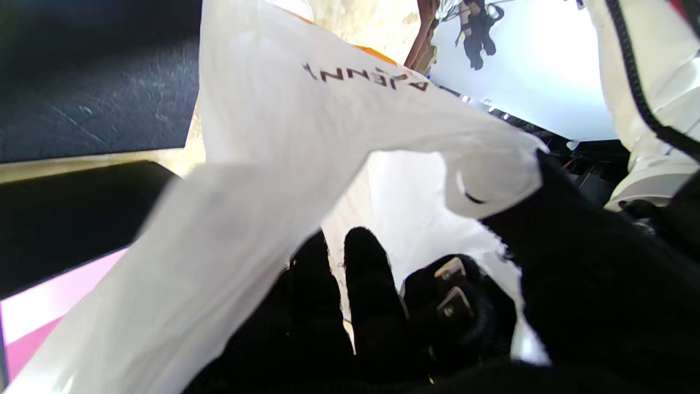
How far apart are point (84, 129) and point (130, 79) in real space, point to point? Answer in centimeters. Round it. Digits only.

4

Work out how far point (60, 141) is from the camera's viewpoint. Answer in centimeters. Round it. Digits only.

16

Give me the depth of point (92, 94). Answer in centimeters. Round it. Digits only.

16

Depth comparison between point (69, 59) and point (20, 270): which is farther?

point (69, 59)

